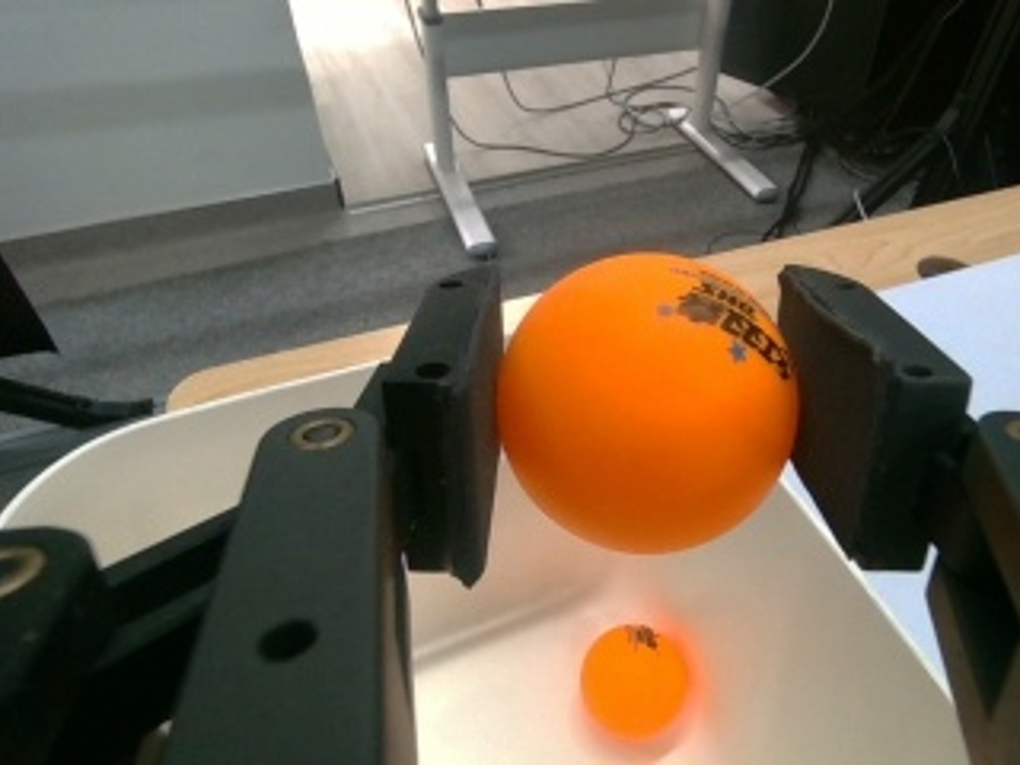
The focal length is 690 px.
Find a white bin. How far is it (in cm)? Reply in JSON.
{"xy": [125, 463], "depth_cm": 18.4}
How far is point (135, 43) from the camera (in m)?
1.358
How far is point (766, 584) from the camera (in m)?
0.196
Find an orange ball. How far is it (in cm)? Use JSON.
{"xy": [645, 396], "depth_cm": 9.4}
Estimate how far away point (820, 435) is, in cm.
9.8
